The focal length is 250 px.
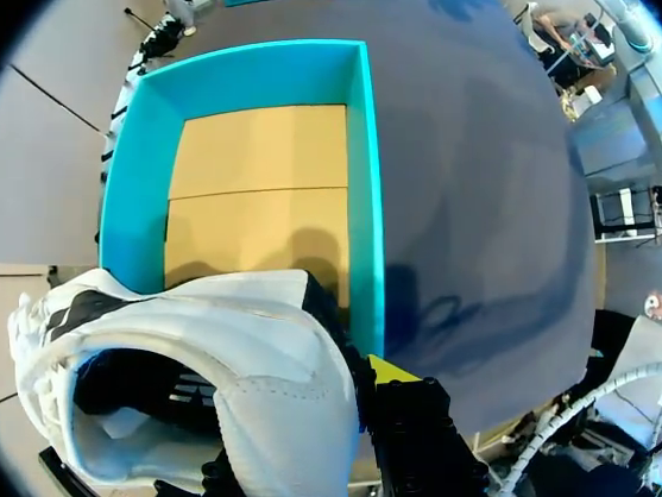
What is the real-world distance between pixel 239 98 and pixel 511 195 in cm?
48.6

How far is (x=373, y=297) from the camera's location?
0.205 metres

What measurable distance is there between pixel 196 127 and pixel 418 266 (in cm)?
41.8

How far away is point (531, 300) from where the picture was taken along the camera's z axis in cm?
35.3

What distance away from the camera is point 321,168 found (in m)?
0.345

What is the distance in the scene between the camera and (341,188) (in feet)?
1.133

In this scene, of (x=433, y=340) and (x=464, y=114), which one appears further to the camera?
(x=464, y=114)

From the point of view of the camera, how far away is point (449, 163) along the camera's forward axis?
1.184ft

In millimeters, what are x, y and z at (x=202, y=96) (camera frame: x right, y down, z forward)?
(-194, -227, 290)

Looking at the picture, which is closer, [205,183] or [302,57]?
[302,57]

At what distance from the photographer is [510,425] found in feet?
3.521

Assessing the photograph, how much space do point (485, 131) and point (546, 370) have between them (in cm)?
51.9

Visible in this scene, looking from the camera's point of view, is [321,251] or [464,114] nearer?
[321,251]

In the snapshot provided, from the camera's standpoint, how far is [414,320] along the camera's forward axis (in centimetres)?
34.0

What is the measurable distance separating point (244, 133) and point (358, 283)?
281 millimetres

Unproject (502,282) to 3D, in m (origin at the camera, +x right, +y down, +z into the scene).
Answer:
(0.289, 0.055, 0.351)

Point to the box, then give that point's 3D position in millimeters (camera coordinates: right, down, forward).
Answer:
(366, 183), at (32, -60, 226)

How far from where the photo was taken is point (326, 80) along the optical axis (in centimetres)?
29.1
